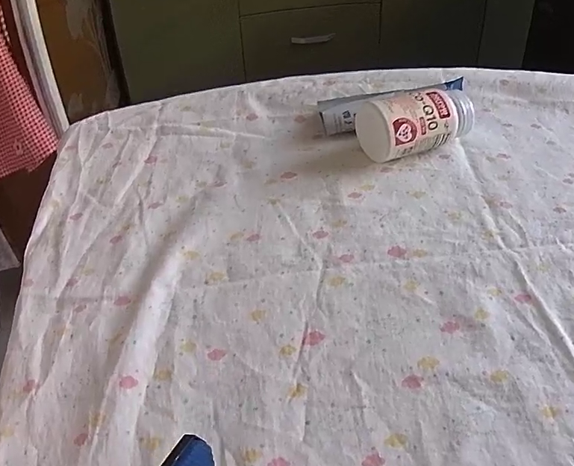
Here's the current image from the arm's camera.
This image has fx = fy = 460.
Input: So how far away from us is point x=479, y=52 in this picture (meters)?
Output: 1.553
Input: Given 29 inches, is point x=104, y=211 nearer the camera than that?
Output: yes
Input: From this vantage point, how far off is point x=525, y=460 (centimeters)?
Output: 16.1
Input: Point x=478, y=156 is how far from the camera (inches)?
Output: 13.2
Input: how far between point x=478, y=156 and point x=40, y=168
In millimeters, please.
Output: 937
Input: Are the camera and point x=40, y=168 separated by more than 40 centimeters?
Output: yes
